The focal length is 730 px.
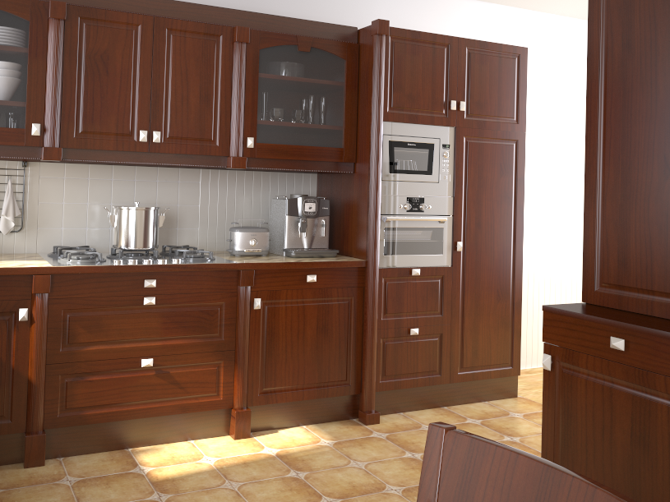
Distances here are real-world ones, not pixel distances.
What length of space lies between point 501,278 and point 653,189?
6.32 ft

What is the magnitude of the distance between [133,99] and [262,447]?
1.68 m

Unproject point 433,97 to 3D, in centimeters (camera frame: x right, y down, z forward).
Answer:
(53, -83, 386)

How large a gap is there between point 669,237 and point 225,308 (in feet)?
6.38

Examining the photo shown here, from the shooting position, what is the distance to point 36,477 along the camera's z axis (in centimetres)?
294

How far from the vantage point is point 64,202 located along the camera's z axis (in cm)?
357

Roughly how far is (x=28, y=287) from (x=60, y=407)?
20.9 inches

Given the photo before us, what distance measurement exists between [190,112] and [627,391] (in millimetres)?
2193

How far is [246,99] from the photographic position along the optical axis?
348 centimetres

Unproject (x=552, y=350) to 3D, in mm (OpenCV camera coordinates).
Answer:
(716, 324, 2466)

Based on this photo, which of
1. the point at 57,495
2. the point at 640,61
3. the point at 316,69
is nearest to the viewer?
the point at 640,61

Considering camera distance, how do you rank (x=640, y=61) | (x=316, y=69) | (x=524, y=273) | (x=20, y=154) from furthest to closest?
1. (x=524, y=273)
2. (x=316, y=69)
3. (x=20, y=154)
4. (x=640, y=61)

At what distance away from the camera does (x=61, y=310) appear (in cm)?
306

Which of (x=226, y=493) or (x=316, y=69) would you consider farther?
(x=316, y=69)

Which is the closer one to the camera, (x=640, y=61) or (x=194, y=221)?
(x=640, y=61)

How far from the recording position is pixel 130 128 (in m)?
3.24

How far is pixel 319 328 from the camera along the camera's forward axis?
365cm

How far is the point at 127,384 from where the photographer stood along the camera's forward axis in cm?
323

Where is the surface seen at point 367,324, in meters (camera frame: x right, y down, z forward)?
(0.16, 0.36, 3.71)

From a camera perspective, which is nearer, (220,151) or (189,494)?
(189,494)

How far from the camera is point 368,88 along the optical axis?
3687mm

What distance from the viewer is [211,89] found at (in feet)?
11.1

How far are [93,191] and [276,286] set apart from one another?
3.46 feet
